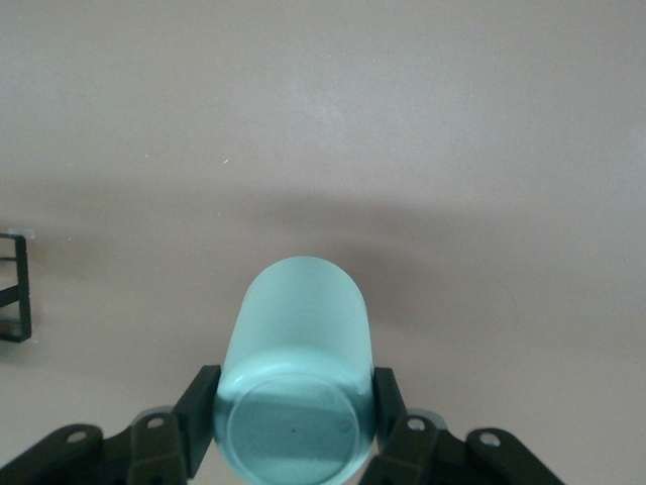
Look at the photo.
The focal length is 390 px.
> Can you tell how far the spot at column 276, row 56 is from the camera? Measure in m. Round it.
~0.39 metres.
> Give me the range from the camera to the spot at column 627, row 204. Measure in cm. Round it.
~40 centimetres.
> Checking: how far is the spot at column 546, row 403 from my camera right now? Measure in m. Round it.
~0.45 metres.
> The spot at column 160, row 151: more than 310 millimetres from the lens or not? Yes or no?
Yes.
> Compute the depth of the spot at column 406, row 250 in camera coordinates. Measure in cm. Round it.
~42 centimetres.
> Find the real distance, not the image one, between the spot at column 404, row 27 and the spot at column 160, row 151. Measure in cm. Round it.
~28 centimetres.
